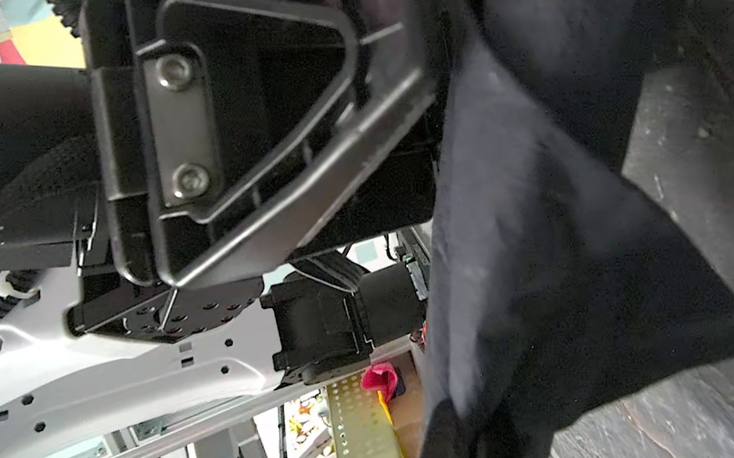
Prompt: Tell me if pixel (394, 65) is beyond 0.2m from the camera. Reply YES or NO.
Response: NO

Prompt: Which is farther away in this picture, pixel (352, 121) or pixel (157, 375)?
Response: Pixel (157, 375)

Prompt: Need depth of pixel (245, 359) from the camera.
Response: 0.445m

